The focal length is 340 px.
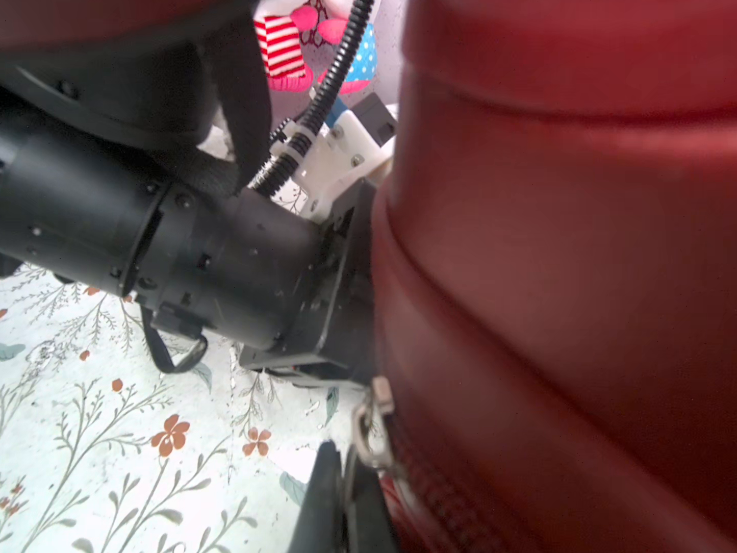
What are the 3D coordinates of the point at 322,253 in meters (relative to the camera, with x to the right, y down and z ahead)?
(-0.018, -0.008, 0.132)

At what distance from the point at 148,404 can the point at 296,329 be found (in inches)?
5.08

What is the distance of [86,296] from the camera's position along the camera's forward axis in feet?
0.81

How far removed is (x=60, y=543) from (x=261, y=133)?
0.616 feet

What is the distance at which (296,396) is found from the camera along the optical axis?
19.8 centimetres

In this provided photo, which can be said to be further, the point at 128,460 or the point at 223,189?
the point at 128,460

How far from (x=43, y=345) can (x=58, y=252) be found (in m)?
0.18

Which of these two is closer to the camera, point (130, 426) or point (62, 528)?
point (62, 528)

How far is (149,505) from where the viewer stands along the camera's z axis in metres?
0.15

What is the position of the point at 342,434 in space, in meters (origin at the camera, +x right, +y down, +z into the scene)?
(-0.015, 0.079, 0.184)

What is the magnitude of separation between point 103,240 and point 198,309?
0.113ft

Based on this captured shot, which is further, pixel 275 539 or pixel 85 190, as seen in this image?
pixel 275 539

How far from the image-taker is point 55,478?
0.524 feet

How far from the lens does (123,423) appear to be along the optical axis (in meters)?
0.18

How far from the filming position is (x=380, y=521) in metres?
0.07

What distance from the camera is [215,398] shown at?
0.20 meters

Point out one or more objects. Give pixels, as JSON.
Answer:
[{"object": "dark red zipper track", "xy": [447, 505]}]

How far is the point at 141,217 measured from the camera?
0.325ft
